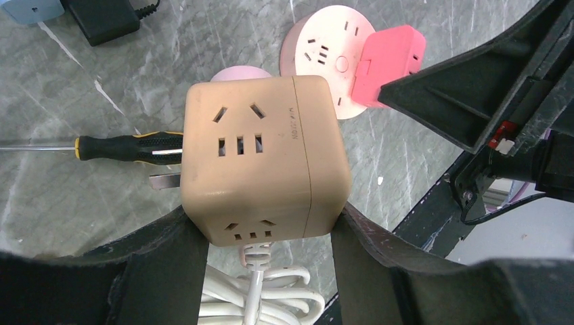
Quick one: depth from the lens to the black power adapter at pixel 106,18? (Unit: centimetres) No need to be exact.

18 centimetres

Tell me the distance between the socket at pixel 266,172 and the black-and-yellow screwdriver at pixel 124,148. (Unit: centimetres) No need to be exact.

15 centimetres

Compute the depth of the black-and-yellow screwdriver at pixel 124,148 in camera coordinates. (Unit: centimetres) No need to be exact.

20 centimetres

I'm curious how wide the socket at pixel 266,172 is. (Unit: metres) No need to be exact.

0.06 metres

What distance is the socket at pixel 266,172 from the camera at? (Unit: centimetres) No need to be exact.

10 centimetres

